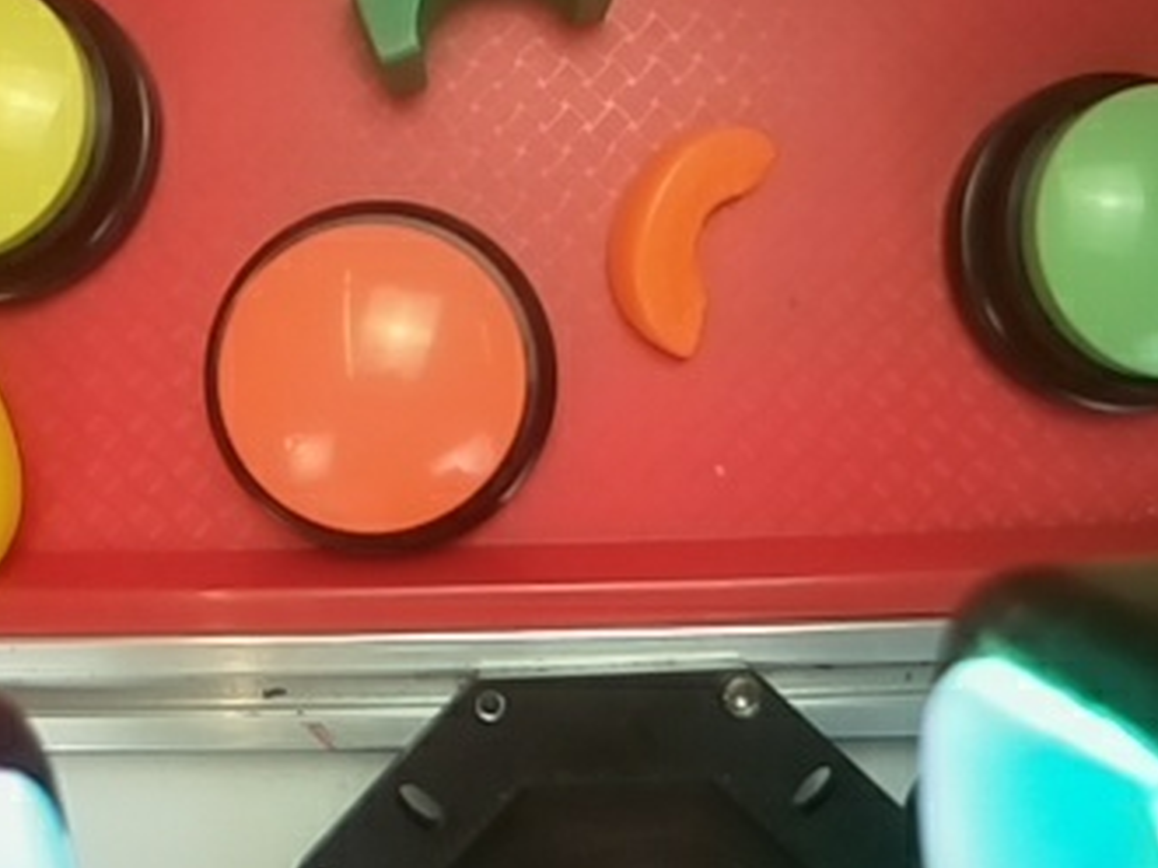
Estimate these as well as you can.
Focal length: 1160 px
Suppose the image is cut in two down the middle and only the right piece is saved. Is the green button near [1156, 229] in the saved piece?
yes
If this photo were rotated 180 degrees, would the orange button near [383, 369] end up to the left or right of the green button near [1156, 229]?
right
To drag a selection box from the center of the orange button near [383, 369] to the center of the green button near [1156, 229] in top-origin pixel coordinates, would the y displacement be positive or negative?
negative
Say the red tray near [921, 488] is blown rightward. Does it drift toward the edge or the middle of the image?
the edge
